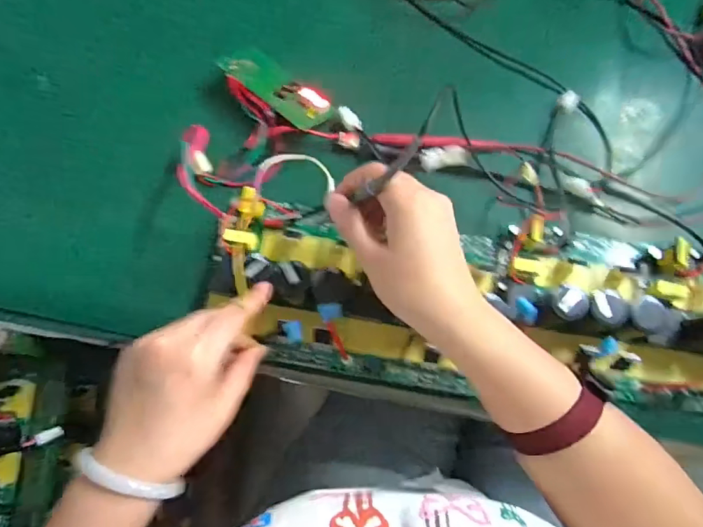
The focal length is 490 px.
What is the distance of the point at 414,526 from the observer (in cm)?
29.0

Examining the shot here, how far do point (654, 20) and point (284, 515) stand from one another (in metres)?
0.547

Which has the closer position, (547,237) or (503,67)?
(547,237)

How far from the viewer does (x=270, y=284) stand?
37.8cm

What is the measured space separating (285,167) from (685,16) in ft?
1.356

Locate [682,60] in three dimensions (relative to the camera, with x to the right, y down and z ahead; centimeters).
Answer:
(32.0, -19.6, 46.2)

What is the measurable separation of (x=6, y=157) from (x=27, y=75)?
0.084m

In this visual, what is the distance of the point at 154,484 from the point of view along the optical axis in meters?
0.303

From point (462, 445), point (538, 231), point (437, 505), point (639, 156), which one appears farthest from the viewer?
point (462, 445)

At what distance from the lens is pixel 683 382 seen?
1.281 ft

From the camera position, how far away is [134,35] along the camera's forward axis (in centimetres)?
51.8

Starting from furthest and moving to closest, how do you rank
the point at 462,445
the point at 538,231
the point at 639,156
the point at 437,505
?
the point at 462,445 > the point at 639,156 > the point at 538,231 > the point at 437,505

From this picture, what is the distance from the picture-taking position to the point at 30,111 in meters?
0.487

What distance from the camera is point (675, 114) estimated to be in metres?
0.461

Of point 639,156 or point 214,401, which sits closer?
point 214,401

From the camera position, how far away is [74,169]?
47.6cm

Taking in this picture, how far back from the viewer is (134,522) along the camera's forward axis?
0.304 m

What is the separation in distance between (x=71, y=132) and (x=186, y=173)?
15.9cm

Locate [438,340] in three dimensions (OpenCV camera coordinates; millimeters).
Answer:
(56, 49, 308)

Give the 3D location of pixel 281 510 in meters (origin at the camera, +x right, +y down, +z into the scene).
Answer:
(-0.045, 0.162, 0.321)

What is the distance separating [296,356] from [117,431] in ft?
0.493

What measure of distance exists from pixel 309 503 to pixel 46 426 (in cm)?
33.0

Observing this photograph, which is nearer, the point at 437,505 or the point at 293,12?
the point at 437,505
